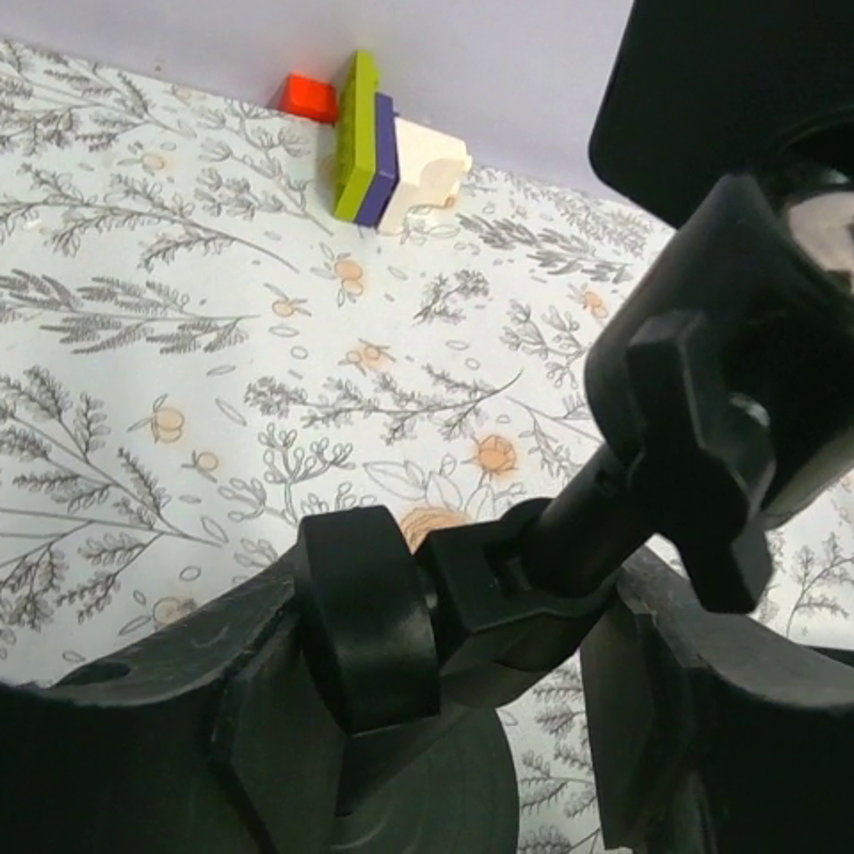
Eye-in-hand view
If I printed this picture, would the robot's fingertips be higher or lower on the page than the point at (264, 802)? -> Higher
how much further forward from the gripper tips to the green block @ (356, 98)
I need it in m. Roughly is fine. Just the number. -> 0.28
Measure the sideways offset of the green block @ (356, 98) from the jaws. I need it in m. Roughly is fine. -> left by 0.06
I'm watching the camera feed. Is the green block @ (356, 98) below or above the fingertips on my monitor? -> Above
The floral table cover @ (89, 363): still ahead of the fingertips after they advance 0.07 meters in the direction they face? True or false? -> True
